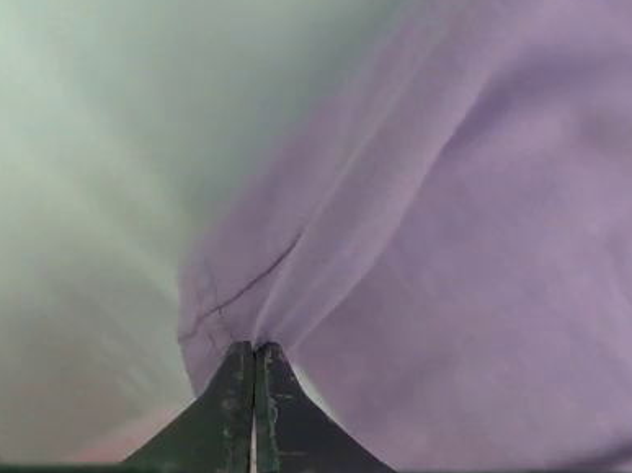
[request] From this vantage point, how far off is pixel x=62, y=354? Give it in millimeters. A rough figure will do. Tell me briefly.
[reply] About 249 millimetres.
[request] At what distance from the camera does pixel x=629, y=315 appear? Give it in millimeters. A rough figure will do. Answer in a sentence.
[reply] Pixel x=629, y=315 sits about 169 millimetres away.
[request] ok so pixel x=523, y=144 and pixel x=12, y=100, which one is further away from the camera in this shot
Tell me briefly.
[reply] Probably pixel x=12, y=100.
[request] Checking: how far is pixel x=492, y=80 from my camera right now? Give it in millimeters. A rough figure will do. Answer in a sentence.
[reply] That's 160 millimetres.
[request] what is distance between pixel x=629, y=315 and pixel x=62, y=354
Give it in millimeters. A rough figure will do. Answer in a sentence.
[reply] I get 202 millimetres.
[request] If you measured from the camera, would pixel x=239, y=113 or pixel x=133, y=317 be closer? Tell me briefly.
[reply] Looks like pixel x=239, y=113.
